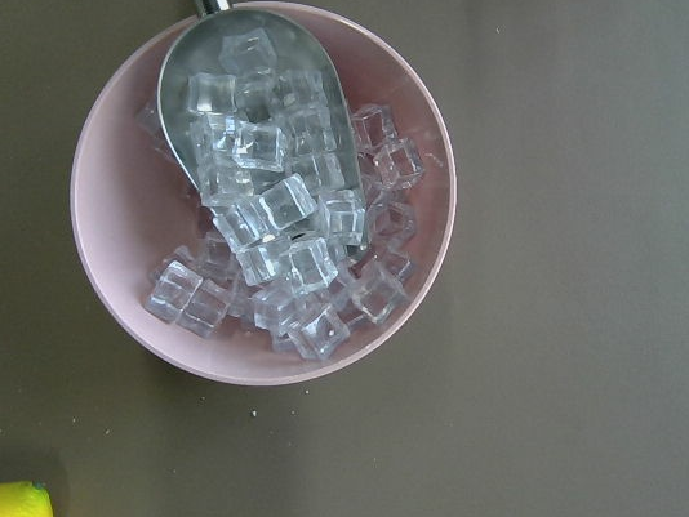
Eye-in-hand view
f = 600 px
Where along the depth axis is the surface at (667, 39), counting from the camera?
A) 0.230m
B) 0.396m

B)

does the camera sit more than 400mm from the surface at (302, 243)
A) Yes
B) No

B)

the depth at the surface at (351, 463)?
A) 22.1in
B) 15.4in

B)

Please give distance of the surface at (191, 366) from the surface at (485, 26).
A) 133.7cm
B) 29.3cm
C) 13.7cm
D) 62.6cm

B)

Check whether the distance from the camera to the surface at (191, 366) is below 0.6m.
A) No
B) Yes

B)

